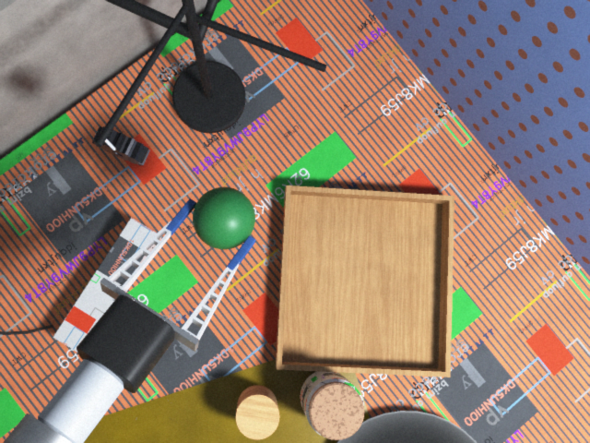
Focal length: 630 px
Quick one: the tray located at (366,282) nearer the lens than the jar located at (332,405)? Answer: no
Can you estimate how far the box located at (92,293) is from the tray located at (366,282)? Answer in metres. Answer: 0.372 m
The gear located at (124,147) or the box located at (92,293), which one's closer? Answer: the gear
please estimate depth for point (312,283)
Answer in metres. Answer: 0.881 m
how about point (182,91), is it farther than 0.7 m from the camera Answer: yes
Camera distance of point (148,356)? Answer in metres. Answer: 0.567 m
I'd like the distance from the camera to point (71,98). Answer in metres. Answer: 0.891 m
Estimate the distance between the camera and point (489,356). Answer in metres. Answer: 0.890 m
